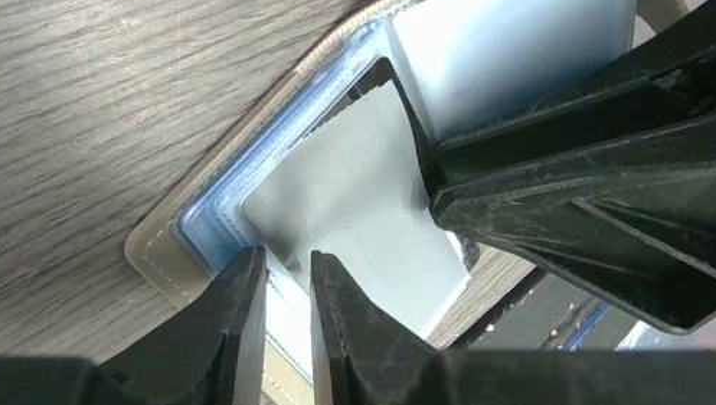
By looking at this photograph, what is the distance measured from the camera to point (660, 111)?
0.585 feet

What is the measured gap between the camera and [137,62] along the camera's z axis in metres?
0.119

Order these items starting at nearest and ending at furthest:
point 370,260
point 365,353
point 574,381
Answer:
1. point 574,381
2. point 365,353
3. point 370,260

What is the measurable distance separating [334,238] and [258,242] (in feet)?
0.077

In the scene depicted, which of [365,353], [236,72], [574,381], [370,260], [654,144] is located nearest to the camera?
[574,381]

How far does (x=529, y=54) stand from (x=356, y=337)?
11.1 cm

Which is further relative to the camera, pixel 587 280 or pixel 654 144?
pixel 587 280

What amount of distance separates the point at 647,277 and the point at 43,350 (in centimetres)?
16.1

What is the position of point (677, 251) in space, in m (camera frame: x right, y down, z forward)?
(0.081, 0.012, 0.168)

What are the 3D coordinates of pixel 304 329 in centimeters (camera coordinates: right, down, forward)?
(-1.5, 3.5, 17.2)

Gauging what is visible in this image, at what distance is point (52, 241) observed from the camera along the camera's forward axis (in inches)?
4.61

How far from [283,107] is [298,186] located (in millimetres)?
20

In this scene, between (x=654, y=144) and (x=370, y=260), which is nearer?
(x=654, y=144)

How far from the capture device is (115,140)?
12.0 centimetres

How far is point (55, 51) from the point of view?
0.106 m

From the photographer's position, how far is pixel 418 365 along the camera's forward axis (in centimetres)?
8.1

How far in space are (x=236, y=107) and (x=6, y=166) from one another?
0.168 ft

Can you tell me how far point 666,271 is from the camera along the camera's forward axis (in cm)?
18.6

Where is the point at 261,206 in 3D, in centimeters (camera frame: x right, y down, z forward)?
(-2.3, 0.1, 14.6)

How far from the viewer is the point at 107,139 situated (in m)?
0.119

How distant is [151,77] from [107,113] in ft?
0.039

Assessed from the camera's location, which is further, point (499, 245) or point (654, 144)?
point (499, 245)

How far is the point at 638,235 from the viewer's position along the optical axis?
0.553 ft
